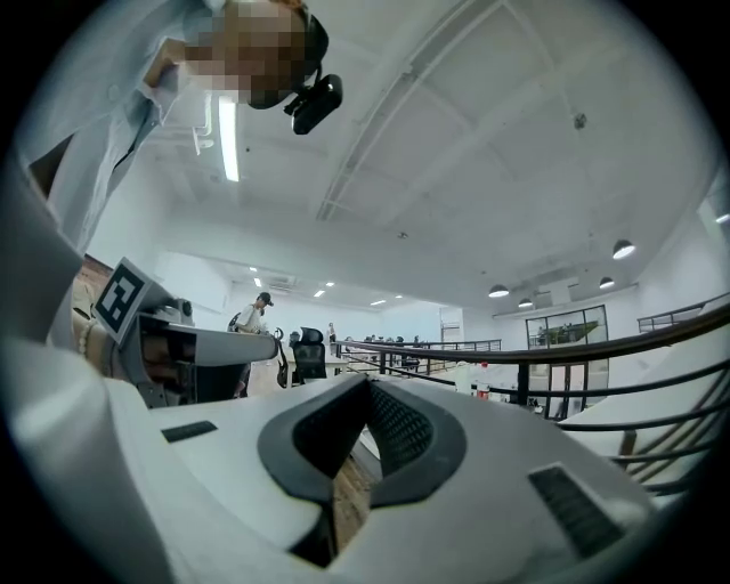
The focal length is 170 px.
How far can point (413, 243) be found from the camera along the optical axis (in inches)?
165.08

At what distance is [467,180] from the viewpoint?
2366mm

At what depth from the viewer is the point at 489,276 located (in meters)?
5.031

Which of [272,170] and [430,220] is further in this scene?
[430,220]

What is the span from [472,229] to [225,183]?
502.4cm

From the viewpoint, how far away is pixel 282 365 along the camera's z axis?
2.074 metres

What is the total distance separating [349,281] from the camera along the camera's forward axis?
139.44 inches

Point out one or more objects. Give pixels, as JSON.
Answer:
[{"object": "cap", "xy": [265, 298]}]

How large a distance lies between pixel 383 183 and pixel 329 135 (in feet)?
3.902

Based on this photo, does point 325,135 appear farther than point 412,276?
No

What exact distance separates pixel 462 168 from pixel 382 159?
4.127ft

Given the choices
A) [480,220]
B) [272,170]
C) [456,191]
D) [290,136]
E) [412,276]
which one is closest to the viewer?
[290,136]

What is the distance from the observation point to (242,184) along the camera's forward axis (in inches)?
93.27

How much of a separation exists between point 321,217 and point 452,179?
2.509 metres

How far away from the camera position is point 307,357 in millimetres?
1595

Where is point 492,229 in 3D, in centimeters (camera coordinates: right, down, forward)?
(285.3, -133.5, 331.7)

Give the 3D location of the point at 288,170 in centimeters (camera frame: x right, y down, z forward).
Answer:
(-124.3, -185.5, 226.2)

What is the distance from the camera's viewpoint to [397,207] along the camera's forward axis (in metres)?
3.116
